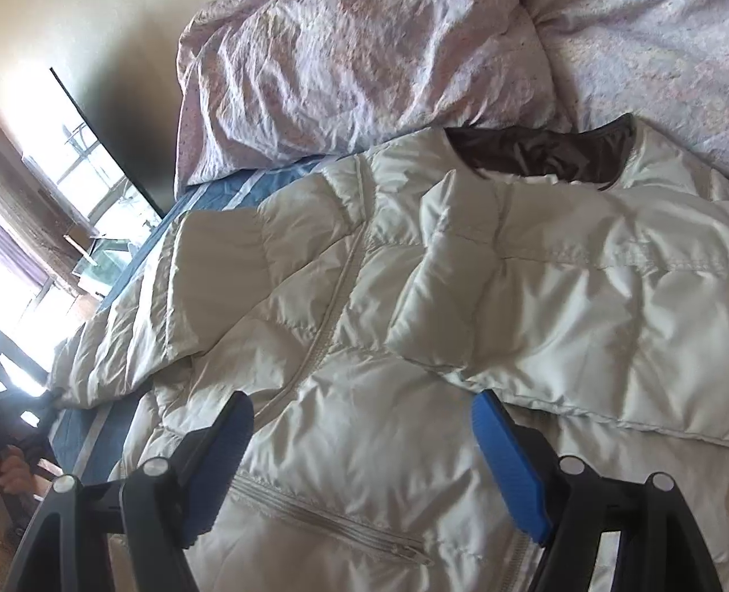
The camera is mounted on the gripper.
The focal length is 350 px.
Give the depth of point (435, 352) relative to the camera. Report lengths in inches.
6.9 in
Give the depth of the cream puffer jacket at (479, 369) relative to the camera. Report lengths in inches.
6.9 in
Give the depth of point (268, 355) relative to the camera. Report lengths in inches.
9.1 in
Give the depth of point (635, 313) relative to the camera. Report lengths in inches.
5.6 in
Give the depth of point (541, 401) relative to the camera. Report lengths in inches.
5.9 in
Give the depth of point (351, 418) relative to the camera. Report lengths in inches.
6.6 in
